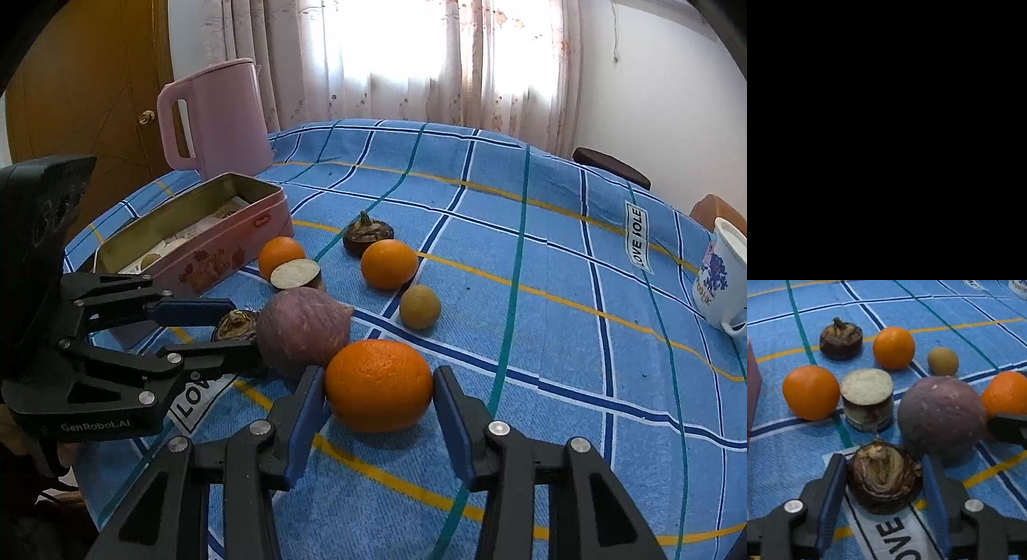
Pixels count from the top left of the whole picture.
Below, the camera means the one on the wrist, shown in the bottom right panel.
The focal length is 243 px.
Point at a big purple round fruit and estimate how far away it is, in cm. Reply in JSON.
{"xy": [941, 415], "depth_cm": 11.6}
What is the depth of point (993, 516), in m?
0.07
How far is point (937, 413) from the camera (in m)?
0.12
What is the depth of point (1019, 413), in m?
0.13
